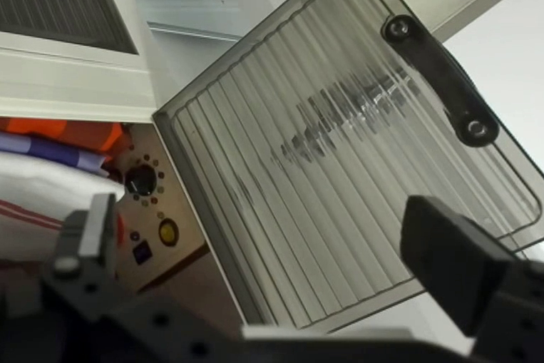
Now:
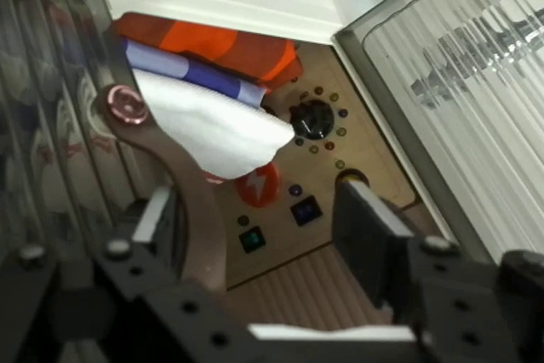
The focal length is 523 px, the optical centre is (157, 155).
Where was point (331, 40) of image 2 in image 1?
[150, 119]
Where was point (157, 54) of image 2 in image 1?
[3, 136]
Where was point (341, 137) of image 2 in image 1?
[160, 193]
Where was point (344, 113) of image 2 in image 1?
[161, 175]
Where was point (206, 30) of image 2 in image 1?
[37, 118]
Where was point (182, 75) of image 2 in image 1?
[26, 151]
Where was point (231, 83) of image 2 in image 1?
[71, 154]
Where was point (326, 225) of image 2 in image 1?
[155, 264]
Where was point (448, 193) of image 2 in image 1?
[223, 237]
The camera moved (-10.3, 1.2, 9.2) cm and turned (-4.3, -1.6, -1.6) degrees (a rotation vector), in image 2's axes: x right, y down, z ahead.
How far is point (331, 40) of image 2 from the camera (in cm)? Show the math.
Same point in image 1: (150, 119)
Lens distortion: small
Corrected for the turn = (150, 119) rotated by (4.3, 1.6, 1.6) degrees = (166, 79)
Disparity in x = 166 - 331 = -165 px
Pixels from centre = 166 - 157 = 9 px
Depth = (focal length * move right - pixels from centre * move ahead) / disparity = (523 * (-10.3) - 9 * 9.2) / (-165) = (-5386.9 - 82.8) / (-165) = -5469.7 / (-165) = 33.1 cm
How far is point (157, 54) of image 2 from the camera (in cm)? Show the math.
Same point in image 1: (3, 136)
Lens distortion: small
Corrected for the turn = (3, 136) rotated by (4.3, 1.6, 1.6) degrees = (19, 93)
Disparity in x = 19 - 157 = -138 px
Pixels from centre = 19 - 157 = -138 px
Depth = (focal length * move right - pixels from centre * move ahead) / disparity = (523 * (-10.3) - (-138) * 9.2) / (-138) = (-5386.9 - (-1269.6)) / (-138) = -4117.3 / (-138) = 29.8 cm
